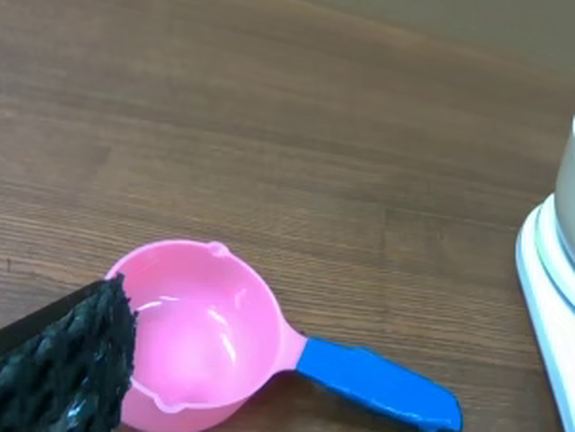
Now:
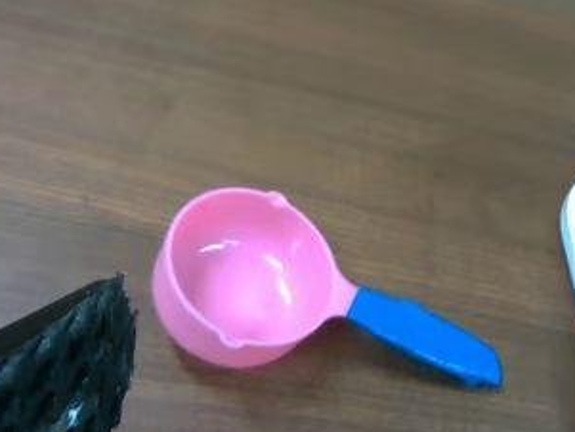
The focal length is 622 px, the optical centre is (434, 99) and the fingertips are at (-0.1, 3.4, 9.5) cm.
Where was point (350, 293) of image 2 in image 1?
[299, 344]
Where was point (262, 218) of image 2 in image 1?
[203, 271]
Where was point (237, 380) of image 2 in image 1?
out of view
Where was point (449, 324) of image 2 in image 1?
[405, 369]
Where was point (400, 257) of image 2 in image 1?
[351, 302]
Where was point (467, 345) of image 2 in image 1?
[424, 391]
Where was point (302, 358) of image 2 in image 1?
[249, 418]
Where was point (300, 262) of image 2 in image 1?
[245, 315]
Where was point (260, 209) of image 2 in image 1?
[201, 261]
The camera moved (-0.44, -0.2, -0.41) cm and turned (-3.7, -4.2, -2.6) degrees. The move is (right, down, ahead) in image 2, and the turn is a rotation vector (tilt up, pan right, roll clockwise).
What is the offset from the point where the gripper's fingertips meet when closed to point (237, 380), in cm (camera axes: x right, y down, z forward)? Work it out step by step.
In image 1: out of view, so can't triangulate
Estimated depth ≈ 25.0 cm
Right of the camera = (x − centre x) × depth ÷ focal length = (237 − 434) × 25.0 ÷ 622 = -7.9 cm
Down from the camera = (y − centre y) × depth ÷ focal length = (380 − 99) × 25.0 ÷ 622 = 11.3 cm
From the fingertips = (right, down, depth) − fingertips = (-7.9, 11.3, 25.0) − (-0.1, 3.4, 9.5) = (-7.8, 7.9, 15.5) cm
Between the fingers? no
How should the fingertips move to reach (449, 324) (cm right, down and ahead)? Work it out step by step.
In image 1: (405, 369)
Lens distortion: small
Without the rotation = (405, 369) rotated by (3.7, 4.2, 2.6) degrees = (440, 322)
Parallax in x = 440 − 449 = -9 px, too small to triangulate
Estimated depth ≈ 28.8 cm
Right of the camera = (x − centre x) × depth ÷ focal length = (449 − 434) × 28.8 ÷ 622 = 0.7 cm
Down from the camera = (y − centre y) × depth ÷ focal length = (324 − 99) × 28.8 ÷ 622 = 10.4 cm
From the fingertips = (right, down, depth) − fingertips = (0.7, 10.4, 28.8) − (-0.1, 3.4, 9.5) = (0.8, 7.0, 19.3) cm
Between the fingers? no
